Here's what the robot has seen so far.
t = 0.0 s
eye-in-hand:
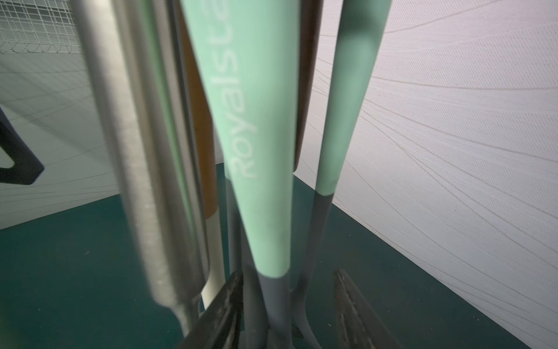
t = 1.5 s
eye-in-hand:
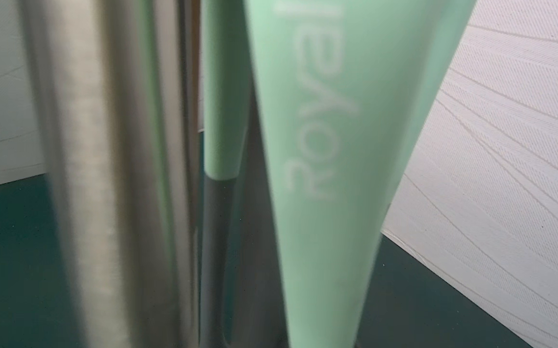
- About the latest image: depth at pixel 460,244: 0.463 metres.
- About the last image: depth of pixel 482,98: 0.384 metres.
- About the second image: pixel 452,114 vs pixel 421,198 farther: Pixel 421,198.
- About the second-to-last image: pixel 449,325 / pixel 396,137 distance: 0.333 metres.
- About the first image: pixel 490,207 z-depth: 0.334 metres.
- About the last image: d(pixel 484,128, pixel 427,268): 0.233 metres.
